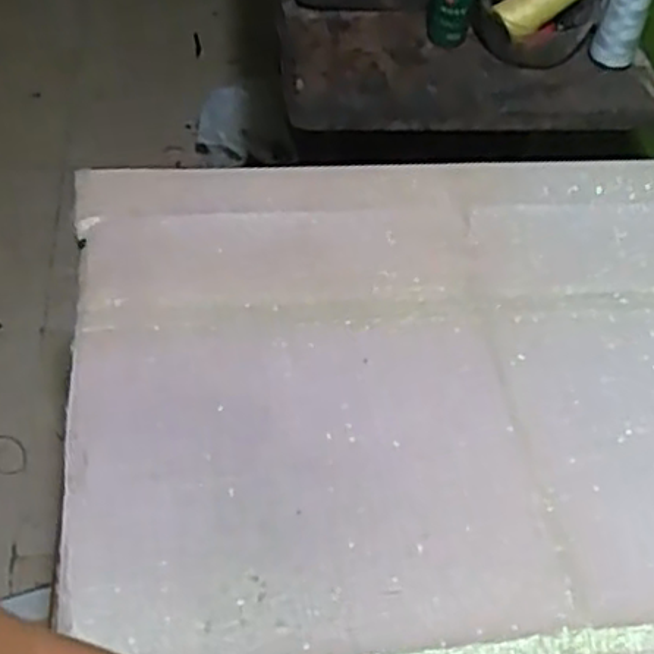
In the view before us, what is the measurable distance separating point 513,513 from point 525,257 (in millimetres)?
235

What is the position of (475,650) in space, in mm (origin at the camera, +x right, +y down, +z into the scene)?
(92, 200, 592)

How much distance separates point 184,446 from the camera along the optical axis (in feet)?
2.179

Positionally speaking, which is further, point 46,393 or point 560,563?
point 46,393

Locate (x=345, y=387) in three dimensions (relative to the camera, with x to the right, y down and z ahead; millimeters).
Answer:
(14, 46, 710)

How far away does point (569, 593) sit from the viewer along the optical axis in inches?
24.35

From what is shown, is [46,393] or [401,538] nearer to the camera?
[401,538]

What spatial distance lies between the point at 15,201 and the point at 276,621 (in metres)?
1.577

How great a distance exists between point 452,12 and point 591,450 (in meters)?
0.497

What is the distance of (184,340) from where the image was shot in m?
0.728

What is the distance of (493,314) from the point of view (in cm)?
76.1

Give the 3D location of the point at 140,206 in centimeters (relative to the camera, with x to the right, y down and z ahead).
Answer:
(-15.9, -10.3, 79.6)

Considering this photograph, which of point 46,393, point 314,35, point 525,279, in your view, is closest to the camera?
point 525,279

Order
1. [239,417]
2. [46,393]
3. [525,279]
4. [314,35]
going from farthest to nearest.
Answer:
[46,393]
[314,35]
[525,279]
[239,417]

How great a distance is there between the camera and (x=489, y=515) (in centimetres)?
65.5

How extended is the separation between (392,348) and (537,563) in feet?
0.653

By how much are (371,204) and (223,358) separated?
200 millimetres

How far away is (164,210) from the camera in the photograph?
794mm

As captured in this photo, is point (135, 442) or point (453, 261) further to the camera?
point (453, 261)

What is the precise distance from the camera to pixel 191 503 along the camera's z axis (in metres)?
0.643

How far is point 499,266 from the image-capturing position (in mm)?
786

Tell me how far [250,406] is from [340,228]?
0.194 metres

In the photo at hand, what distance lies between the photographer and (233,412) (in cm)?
68.5
